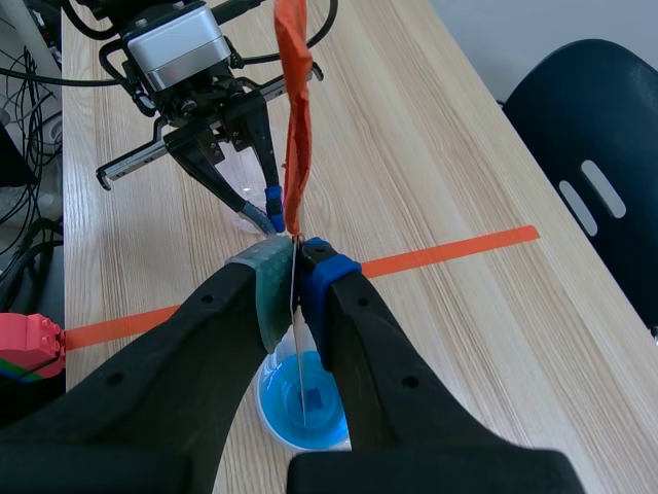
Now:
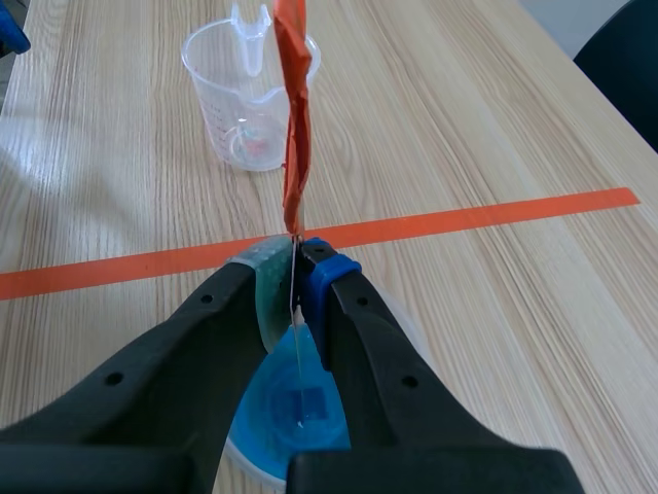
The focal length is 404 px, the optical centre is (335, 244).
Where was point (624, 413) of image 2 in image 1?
[510, 391]
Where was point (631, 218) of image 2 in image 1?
[532, 250]
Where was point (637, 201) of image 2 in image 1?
[538, 236]
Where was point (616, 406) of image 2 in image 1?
[506, 387]
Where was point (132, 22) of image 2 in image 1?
hidden
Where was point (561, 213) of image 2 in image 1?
[482, 250]
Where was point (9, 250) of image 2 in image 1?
[95, 305]
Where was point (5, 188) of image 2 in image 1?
[81, 257]
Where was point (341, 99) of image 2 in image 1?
[320, 162]
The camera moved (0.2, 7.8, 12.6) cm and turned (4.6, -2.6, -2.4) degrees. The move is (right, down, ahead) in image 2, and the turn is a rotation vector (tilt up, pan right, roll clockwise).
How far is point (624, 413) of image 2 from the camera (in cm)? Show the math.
In image 1: (510, 391)
Lens distortion: small
Corrected for the turn = (510, 391) rotated by (-4.6, 2.6, 2.4) degrees = (531, 441)
Disparity in x = 531 - 624 = -93 px
Pixels from centre = 531 - 335 = 196 px
Depth = (focal length · move right - pixels from centre · move ahead) / disparity = (404 · 0.2 - 196 · 12.6) / (-93) = (80.8 - 2469.6) / (-93) = -2388.8 / (-93) = 25.7 cm
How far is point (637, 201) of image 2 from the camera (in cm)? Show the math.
In image 1: (538, 236)
Lens distortion: small
Corrected for the turn = (538, 236) rotated by (-4.6, 2.6, 2.4) degrees = (562, 278)
Disparity in y = 278 - 201 = 77 px
Pixels from centre = 278 - 244 = 34 px
Depth = (focal length · move down - pixels from centre · move ahead) / disparity = (404 · 7.8 - 34 · 12.6) / 77 = (3151.2 - 428.4) / 77 = 2722.8 / 77 = 35.4 cm
